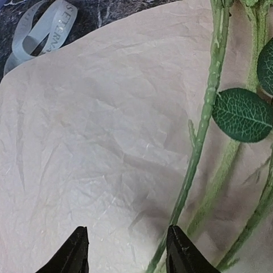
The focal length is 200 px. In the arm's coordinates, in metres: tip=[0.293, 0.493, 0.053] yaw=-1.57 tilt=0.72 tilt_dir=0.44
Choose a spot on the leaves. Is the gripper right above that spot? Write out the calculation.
Leaves: at (246, 114)
Going straight down, the gripper lands at: (145, 221)
Offset right in the image ≈ 0.066 m
Offset up in the image ≈ 0.064 m
Image right, in the arm's axes = (cos(yaw), sin(yaw)) = (cos(-1.57), sin(-1.57)) = (0.001, -1.000)
Image up, in the arm's axes = (-sin(yaw), cos(yaw)) = (1.000, 0.001)
Move = offset right × image right + offset up × image up = 0.066 × (0.001, -1.000) + 0.064 × (1.000, 0.001) = (0.064, -0.066) m
Goal = tip + move = (0.293, 0.493) + (0.064, -0.066) = (0.357, 0.427) m
Length of the move = √(0.064² + (-0.066)²) = 0.092 m
Lined up (within 0.02 m)? 0.092 ≥ 0.02, so no
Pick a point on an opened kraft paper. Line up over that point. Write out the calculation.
Opened kraft paper: at (64, 142)
Going straight down, the gripper lands at: (145, 221)
Offset right in the image ≈ -0.069 m
Offset up in the image ≈ 0.059 m
Image right, in the arm's axes = (cos(yaw), sin(yaw)) = (cos(-1.57), sin(-1.57)) = (0.001, -1.000)
Image up, in the arm's axes = (-sin(yaw), cos(yaw)) = (1.000, 0.001)
Move = offset right × image right + offset up × image up = -0.069 × (0.001, -1.000) + 0.059 × (1.000, 0.001) = (0.059, 0.069) m
Goal = tip + move = (0.293, 0.493) + (0.059, 0.069) = (0.352, 0.562) m
Length of the move = √(0.059² + 0.069²) = 0.091 m
Lined up to begin with (within 0.02 m)? 0.091 ≥ 0.02, so no
